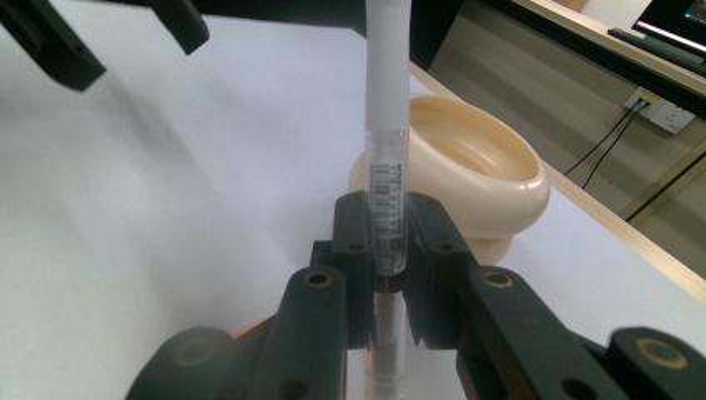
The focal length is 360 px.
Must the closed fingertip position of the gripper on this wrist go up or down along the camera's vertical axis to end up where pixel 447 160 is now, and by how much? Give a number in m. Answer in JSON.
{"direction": "up", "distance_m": 0.024}

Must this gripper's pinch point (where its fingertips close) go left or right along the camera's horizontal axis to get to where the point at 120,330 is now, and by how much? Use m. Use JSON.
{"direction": "left", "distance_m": 0.112}

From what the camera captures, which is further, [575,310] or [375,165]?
[575,310]

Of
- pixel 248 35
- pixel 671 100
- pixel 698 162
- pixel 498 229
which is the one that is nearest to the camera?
pixel 498 229

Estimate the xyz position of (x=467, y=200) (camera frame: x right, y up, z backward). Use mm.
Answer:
(51, -1, -159)

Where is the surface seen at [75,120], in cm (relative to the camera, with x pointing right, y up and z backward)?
(-19.1, 5.4, -24.7)

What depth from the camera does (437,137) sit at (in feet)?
0.757

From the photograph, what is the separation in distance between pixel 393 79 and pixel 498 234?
0.385ft

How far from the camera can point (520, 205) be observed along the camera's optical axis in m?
0.165

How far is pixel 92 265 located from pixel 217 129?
0.145 m

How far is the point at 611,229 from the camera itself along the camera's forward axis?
0.416m

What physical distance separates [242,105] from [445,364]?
26.3cm

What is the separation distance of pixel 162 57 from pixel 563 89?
1.384m

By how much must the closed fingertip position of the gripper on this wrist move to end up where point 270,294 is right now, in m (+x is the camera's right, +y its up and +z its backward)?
(-0.053, -0.045, -0.084)

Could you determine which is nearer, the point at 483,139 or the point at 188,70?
the point at 483,139

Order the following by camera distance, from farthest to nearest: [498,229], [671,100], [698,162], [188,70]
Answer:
1. [698,162]
2. [671,100]
3. [188,70]
4. [498,229]

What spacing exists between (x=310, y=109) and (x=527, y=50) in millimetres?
1324

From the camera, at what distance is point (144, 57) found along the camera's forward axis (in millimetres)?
336

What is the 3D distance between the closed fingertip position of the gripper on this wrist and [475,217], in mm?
69

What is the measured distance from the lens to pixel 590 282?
0.957 ft

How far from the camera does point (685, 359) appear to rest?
50 mm

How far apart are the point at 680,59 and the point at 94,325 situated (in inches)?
67.39

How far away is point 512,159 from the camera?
0.209 m

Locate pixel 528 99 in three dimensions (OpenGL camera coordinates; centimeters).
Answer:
(69.0, 39.1, -140.9)

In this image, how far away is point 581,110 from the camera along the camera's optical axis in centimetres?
128.6

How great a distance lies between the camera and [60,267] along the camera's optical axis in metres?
0.171

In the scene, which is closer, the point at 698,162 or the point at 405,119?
the point at 405,119
